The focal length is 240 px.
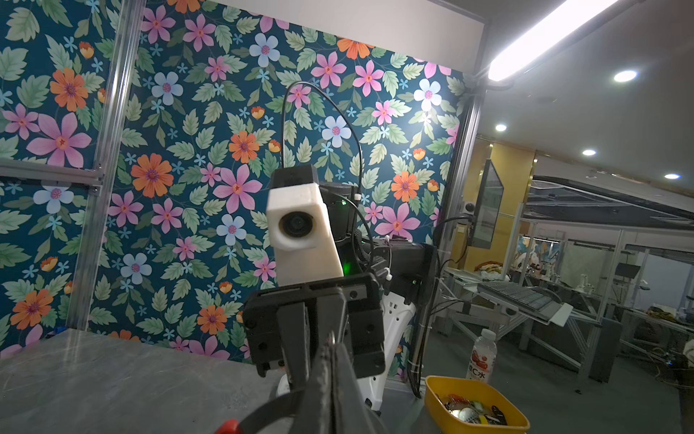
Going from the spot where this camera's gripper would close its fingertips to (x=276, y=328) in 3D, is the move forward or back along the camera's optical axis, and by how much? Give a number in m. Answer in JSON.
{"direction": "forward", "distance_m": 0.086}

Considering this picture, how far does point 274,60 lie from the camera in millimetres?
720

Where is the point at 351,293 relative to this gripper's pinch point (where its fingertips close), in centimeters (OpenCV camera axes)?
(1.6, 0.4, 9.9)

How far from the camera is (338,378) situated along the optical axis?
0.073m

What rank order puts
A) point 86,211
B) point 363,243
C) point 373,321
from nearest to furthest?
point 373,321 < point 363,243 < point 86,211

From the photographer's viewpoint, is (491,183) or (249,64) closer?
(491,183)

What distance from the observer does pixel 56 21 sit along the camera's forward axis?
20.55 inches

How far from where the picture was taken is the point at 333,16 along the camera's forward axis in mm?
810

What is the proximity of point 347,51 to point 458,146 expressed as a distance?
1.422ft

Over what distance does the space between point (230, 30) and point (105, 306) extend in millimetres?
854

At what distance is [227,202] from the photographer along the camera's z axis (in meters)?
0.736

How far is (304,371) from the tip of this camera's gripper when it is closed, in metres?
0.055

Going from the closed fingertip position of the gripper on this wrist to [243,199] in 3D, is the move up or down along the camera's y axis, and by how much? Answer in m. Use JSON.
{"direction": "up", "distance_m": 0.108}

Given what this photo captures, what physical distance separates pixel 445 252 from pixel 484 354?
0.355 metres

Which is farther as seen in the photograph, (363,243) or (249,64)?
(249,64)

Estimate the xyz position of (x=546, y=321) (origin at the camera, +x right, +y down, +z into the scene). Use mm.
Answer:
(463, 205, 524)

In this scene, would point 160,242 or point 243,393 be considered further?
point 160,242

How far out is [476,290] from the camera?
63.4cm

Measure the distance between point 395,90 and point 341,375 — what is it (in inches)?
31.86

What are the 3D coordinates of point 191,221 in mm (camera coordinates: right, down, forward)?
(-426, 4, 733)

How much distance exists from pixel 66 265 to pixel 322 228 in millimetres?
883

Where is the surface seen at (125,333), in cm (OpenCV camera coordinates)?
(-63.0, 32.4, 73.6)

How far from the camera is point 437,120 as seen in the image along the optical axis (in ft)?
2.479

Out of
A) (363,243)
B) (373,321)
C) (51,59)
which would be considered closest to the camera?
(373,321)

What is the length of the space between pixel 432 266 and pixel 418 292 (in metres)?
0.058

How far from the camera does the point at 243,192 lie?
28.99 inches

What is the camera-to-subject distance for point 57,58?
0.539m
